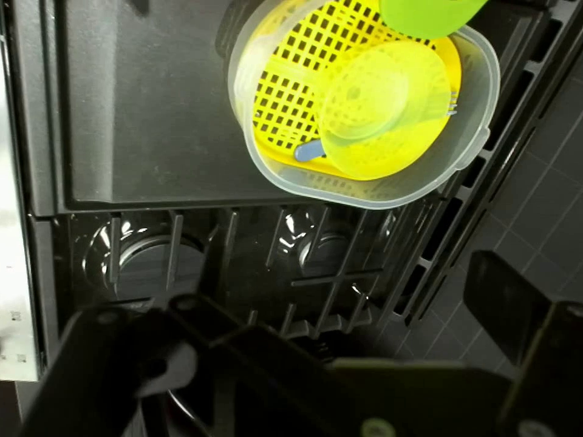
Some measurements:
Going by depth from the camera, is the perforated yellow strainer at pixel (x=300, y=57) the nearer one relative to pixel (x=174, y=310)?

Nope

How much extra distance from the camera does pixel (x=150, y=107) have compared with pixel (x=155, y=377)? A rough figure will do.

26 cm

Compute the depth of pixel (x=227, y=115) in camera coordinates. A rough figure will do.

40 cm

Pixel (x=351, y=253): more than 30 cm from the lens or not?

Yep

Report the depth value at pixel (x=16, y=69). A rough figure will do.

32 cm

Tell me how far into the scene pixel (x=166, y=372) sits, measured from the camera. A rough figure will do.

11 cm

